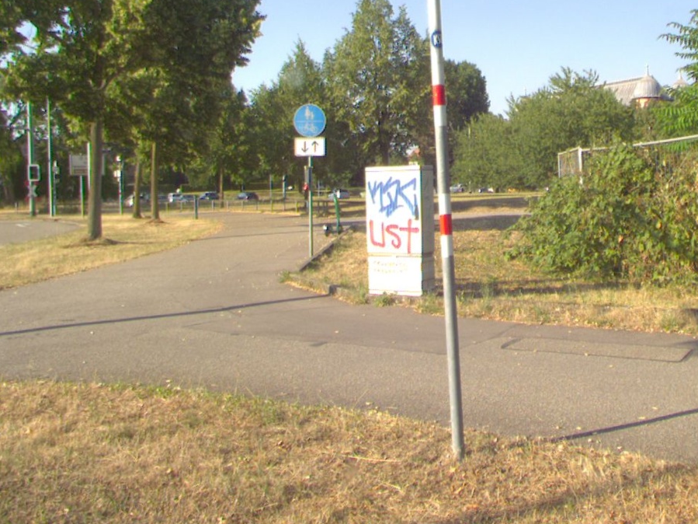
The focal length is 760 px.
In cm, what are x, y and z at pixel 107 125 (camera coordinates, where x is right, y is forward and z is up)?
(-672, 2261, 376)

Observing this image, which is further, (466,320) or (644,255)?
(644,255)

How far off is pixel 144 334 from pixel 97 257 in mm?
9763

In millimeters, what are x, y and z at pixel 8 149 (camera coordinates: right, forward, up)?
(-27541, 67046, 9037)

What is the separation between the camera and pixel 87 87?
62.2 ft

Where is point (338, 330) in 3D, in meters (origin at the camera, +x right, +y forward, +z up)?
(-0.07, 7.69, -0.64)

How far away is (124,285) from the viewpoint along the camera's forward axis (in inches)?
480

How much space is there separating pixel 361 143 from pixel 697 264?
2457 cm

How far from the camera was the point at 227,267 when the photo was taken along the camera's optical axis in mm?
14276

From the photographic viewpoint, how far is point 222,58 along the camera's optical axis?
58.8ft

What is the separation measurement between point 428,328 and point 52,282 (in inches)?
310

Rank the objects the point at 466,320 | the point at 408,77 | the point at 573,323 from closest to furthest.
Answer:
the point at 573,323 < the point at 466,320 < the point at 408,77

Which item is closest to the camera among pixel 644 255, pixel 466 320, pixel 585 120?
pixel 466 320

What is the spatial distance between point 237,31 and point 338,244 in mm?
5771

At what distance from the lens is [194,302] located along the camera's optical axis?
10.2 m

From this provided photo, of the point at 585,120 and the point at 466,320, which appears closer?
the point at 466,320

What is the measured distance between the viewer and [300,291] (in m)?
10.4

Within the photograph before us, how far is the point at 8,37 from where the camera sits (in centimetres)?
1722

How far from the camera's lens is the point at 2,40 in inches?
698

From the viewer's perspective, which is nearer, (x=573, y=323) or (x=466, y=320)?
(x=573, y=323)

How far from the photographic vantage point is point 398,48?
98.9 ft

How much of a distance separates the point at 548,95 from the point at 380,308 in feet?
214

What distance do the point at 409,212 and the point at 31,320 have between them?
4562 mm
